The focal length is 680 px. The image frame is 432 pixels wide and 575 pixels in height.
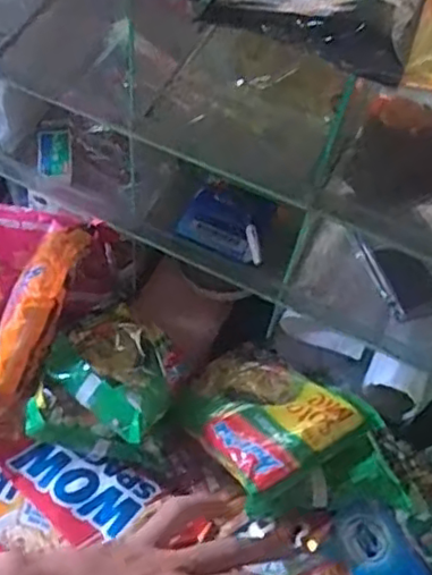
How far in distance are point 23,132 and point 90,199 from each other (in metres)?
0.086

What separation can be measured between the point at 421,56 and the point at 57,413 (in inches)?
13.35

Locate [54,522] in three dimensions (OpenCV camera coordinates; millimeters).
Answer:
(-115, 164, 499)

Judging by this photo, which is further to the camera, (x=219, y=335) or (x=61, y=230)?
(x=219, y=335)

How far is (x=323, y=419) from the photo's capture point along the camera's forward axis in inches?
20.12

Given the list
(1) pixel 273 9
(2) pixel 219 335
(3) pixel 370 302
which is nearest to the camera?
(1) pixel 273 9

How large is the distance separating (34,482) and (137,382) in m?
0.102

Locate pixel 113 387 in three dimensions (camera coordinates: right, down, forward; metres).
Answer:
(-0.073, 0.070, 0.495)

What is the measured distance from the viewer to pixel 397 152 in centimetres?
49.6

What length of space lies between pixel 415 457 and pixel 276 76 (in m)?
0.329

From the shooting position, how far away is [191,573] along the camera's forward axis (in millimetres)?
436

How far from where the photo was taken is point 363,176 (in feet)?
1.672

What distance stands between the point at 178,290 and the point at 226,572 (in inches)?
11.33

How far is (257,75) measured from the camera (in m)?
0.554

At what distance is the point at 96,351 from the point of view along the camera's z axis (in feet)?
1.711

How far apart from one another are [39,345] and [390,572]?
0.294 metres

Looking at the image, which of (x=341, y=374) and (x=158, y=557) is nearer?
(x=158, y=557)

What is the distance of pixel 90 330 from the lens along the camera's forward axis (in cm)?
53.8

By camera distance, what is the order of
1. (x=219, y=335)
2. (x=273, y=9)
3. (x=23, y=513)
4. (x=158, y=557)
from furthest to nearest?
(x=219, y=335)
(x=23, y=513)
(x=158, y=557)
(x=273, y=9)

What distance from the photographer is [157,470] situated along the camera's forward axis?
0.518m

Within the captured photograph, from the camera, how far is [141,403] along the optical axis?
49.9 cm

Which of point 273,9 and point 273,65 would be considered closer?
point 273,9

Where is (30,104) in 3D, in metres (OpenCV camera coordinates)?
(-0.160, -0.156, 0.559)
